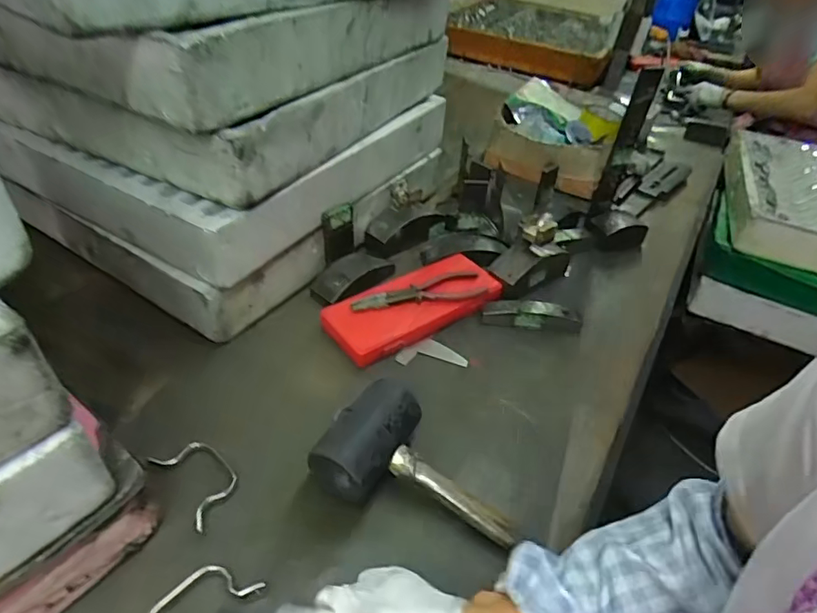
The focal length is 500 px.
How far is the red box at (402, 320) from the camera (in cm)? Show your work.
Endpoints: (334, 341), (491, 274)
True size ≈ 23.7 cm
Size in the image = √((491 - 334)² + (341 - 274)²) = 171 px
Depth = focal length · true size / size in the image = 500 · 23.7 / 171 = 69.3 cm
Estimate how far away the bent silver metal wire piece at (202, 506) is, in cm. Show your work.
Endpoints: (146, 457), (202, 534)
True size ≈ 9.3 cm
Size in the image = √((202 - 146)² + (534 - 457)²) = 95 px
Depth = focal length · true size / size in the image = 500 · 9.3 / 95 = 48.9 cm
